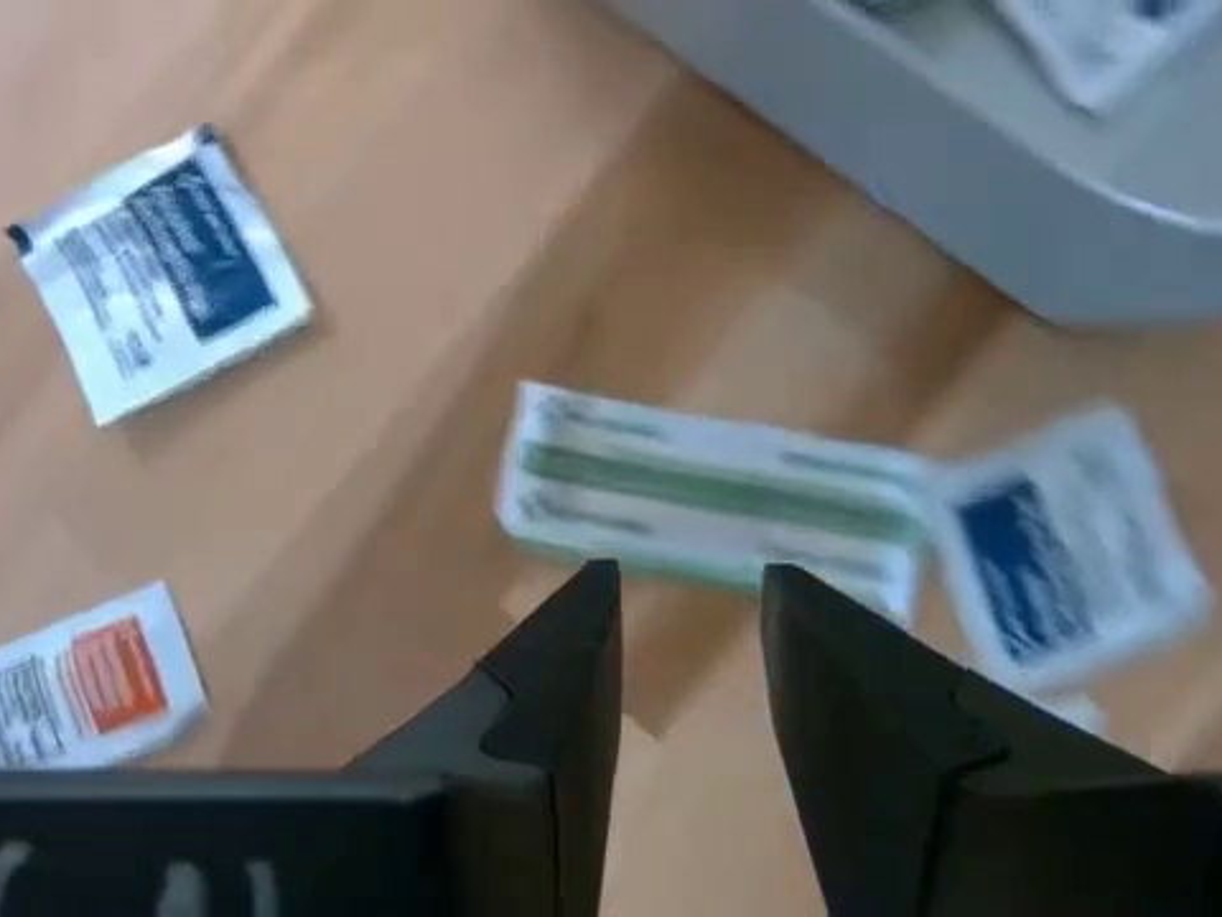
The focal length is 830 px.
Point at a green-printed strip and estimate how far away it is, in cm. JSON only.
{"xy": [709, 487], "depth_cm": 17.4}
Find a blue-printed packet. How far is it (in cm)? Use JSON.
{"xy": [154, 258], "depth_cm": 17.6}
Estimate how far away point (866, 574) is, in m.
0.17
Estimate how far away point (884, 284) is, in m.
0.17
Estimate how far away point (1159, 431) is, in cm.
17.3
